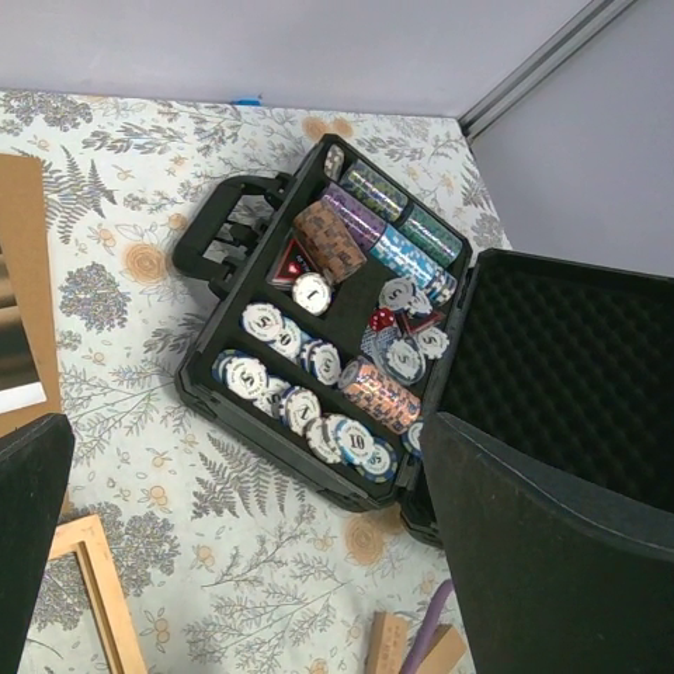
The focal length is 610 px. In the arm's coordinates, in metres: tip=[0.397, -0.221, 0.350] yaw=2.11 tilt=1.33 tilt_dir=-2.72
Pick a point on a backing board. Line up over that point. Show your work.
Backing board: pixel (14, 253)
Spot straight below the gripper: (41, 546)
Error right in the image ≈ -0.054 m
Error up in the image ≈ 0.221 m
Image right, in the arm's axes = (cos(yaw), sin(yaw)) = (cos(2.11), sin(2.11)) = (-0.513, 0.858)
Image up, in the arm's axes = (-sin(yaw), cos(yaw)) = (-0.858, -0.513)
Move = error right × image right + error up × image up = -0.054 × (-0.513, 0.858) + 0.221 × (-0.858, -0.513) = (-0.162, -0.160) m
Goal = tip + move = (0.397, -0.221) + (-0.162, -0.160) = (0.235, -0.381) m
Length of the move = √((-0.162)² + (-0.160)²) = 0.228 m
Lined up before moving (within 0.02 m)? 0.228 ≥ 0.02, so no
